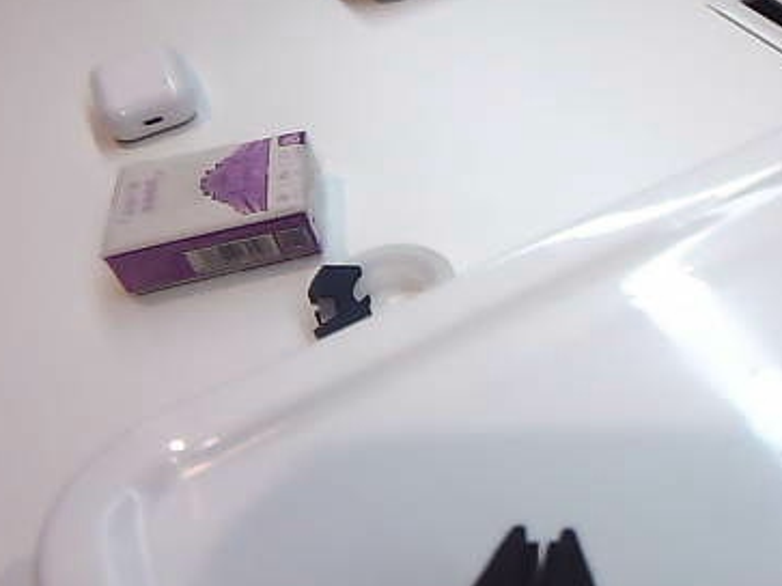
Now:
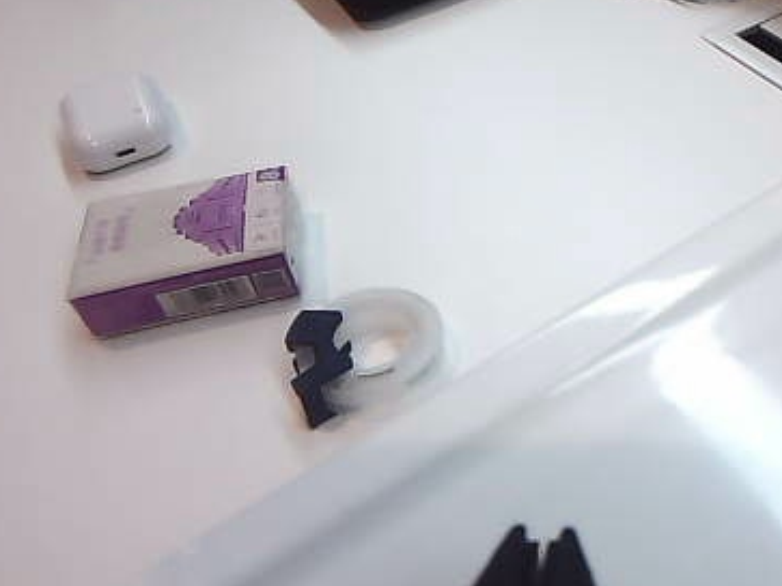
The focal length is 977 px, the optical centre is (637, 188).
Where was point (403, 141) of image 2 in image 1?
[418, 107]
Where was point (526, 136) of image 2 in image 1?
[536, 102]
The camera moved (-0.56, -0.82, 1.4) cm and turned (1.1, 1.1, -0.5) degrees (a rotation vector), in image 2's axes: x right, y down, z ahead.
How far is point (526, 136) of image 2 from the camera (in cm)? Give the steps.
In image 1: (536, 102)
Lens distortion: small
With the camera's turn undone = (536, 102) rotated by (-1.1, -1.1, 0.5) degrees = (518, 120)
Shift in y = 120 − 136 = -16 px
Pixels from centre = 120 − 188 = -68 px
Depth = (focal length × move down − pixels from centre × move ahead) / shift = (977 × (-0.82) − (-68) × 1.4) / (-16) = (-801.14 − (-95.2)) / (-16) = -705.94 / (-16) = 44.1 cm
